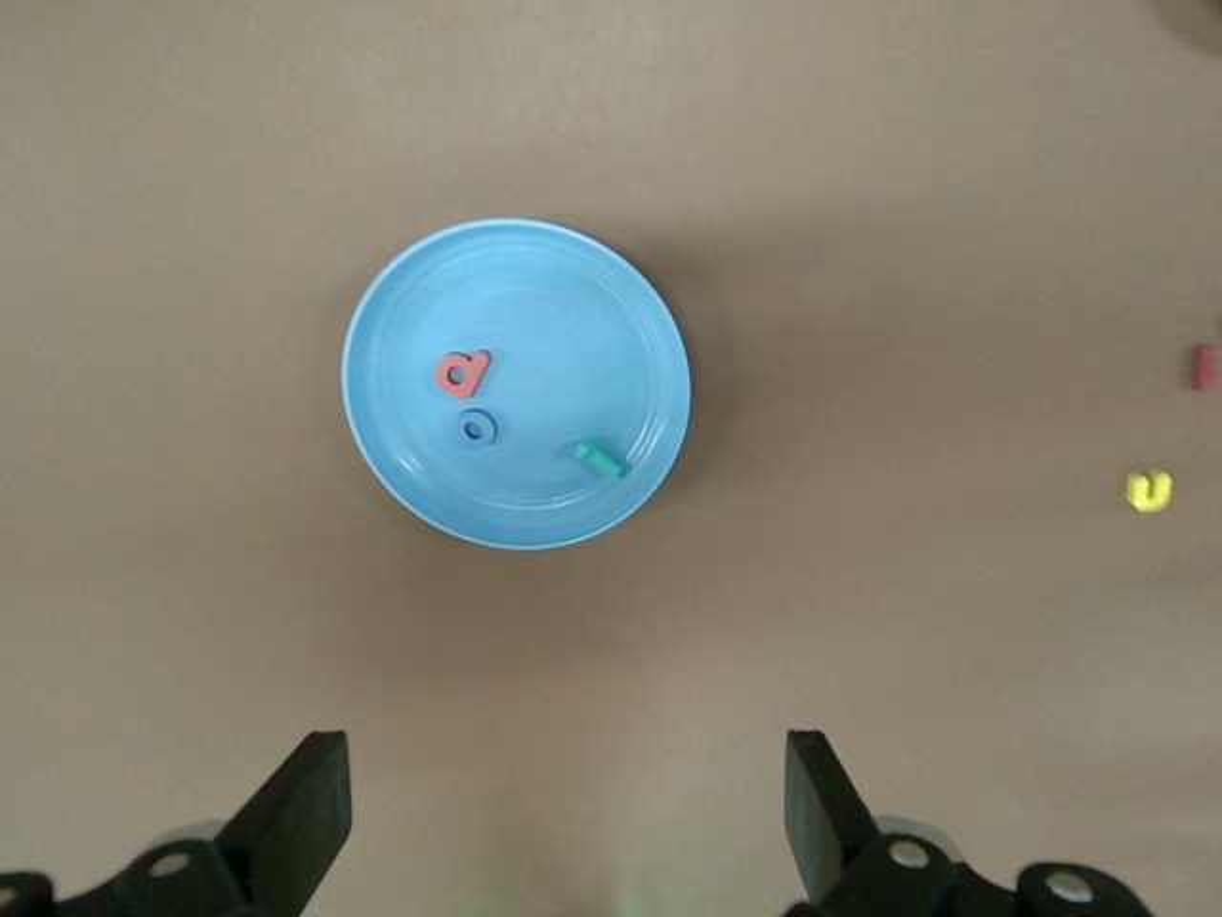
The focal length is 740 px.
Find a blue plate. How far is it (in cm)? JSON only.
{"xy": [587, 377], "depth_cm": 43.7}
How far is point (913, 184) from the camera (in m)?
0.41
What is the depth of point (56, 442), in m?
0.45
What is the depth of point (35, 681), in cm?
51.9
